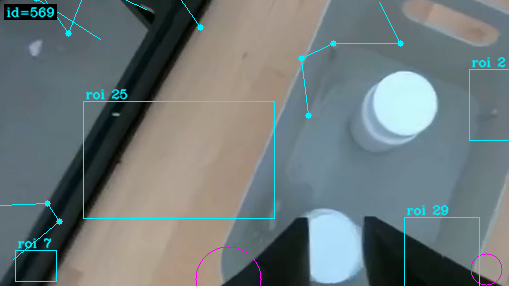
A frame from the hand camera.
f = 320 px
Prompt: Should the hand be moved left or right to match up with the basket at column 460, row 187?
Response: right

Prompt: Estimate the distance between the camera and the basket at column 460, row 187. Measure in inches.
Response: approx. 9 in

